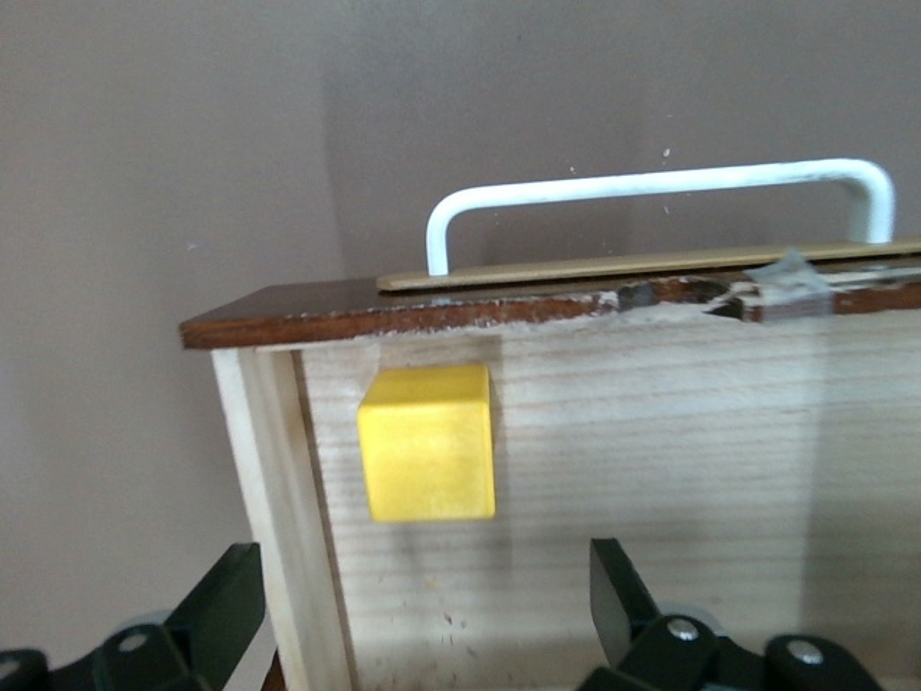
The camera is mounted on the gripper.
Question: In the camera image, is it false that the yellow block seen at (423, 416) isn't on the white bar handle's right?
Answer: No

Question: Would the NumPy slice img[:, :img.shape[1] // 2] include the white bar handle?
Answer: No

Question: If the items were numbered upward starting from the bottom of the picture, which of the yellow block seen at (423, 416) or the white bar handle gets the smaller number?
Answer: The yellow block

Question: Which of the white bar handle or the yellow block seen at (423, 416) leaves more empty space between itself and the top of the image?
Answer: The yellow block

